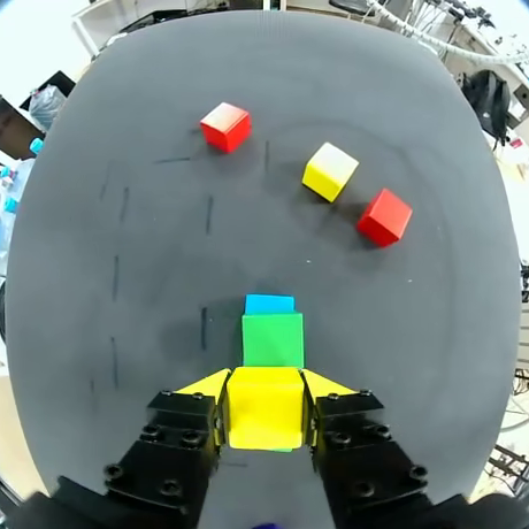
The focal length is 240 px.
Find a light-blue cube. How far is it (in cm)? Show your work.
Position in the image: (269, 304)
Edge pixels: (245, 304), (294, 304)
Apparent size = 294 - 245 = 49 px
True size ≈ 3.1 cm
Distance from the camera = focal length × true size / apparent size = 240 × 3.1 / 49 = 15.2 cm
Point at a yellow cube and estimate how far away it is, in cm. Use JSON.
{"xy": [263, 405], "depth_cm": 8.7}
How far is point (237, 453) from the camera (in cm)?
16.7
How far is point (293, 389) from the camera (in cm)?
8.8
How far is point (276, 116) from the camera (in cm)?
19.9
